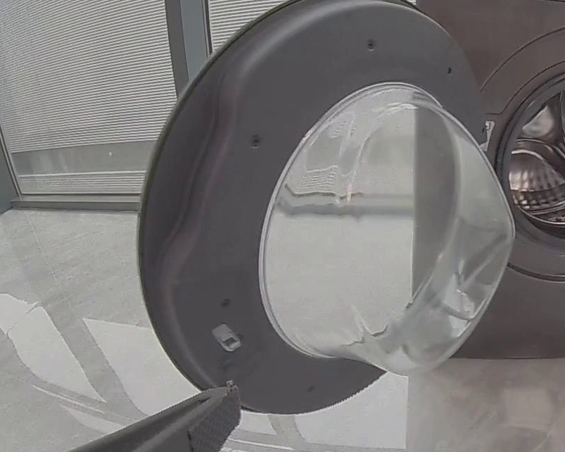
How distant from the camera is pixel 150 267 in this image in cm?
26.2

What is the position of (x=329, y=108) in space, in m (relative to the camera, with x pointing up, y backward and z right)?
(0.090, -0.274, 0.033)

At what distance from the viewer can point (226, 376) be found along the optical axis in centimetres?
30.4

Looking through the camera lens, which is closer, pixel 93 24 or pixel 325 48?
pixel 325 48

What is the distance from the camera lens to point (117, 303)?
1.11 m

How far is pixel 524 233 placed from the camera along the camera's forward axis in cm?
51.6

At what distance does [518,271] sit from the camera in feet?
1.82

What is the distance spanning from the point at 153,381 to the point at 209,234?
0.71 metres

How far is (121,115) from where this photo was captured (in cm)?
155.2

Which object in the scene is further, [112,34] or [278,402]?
[112,34]

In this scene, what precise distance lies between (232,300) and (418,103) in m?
0.23

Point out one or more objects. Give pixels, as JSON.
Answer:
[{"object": "grey slatted building", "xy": [80, 17]}]

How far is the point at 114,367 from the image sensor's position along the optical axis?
34.68 inches

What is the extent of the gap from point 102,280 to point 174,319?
1.11 metres

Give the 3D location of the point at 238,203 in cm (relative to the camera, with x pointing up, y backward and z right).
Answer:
(1.6, -26.2, -3.1)

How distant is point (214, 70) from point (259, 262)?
0.463 feet

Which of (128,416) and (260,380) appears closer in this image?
(260,380)

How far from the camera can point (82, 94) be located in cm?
157.2
